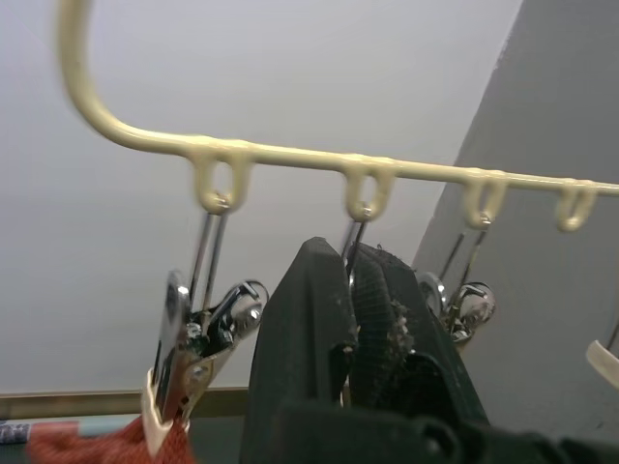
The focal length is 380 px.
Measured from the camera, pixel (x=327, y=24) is 0.669 meters away.
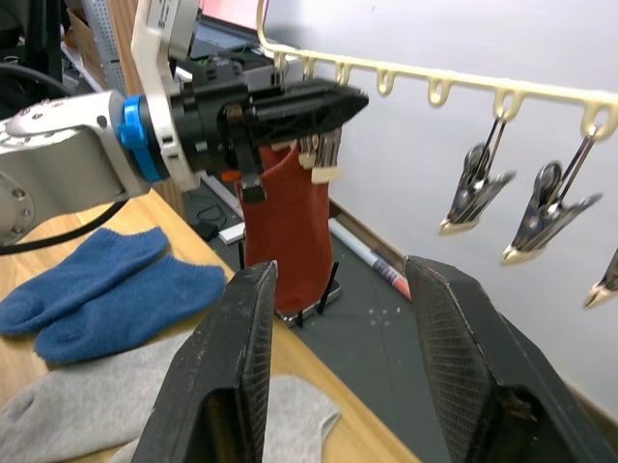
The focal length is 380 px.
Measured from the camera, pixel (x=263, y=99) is 0.213 meters away.
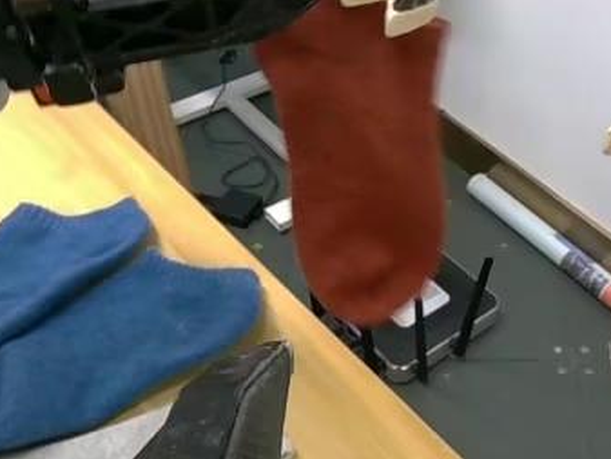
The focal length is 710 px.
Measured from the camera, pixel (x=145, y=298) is 0.386 meters away.
